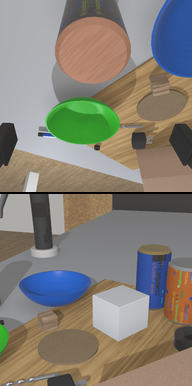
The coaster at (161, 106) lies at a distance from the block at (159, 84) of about 8.9 cm.
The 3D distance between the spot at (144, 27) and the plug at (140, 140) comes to 27.3 cm.
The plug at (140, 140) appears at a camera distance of 43.5 cm.
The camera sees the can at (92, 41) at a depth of 14.1 cm.
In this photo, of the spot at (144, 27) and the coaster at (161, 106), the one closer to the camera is the spot at (144, 27).
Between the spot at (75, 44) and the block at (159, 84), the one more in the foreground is the spot at (75, 44).
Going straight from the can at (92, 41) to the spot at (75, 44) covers 1.4 cm.
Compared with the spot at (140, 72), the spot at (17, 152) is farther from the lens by 206.0 cm.
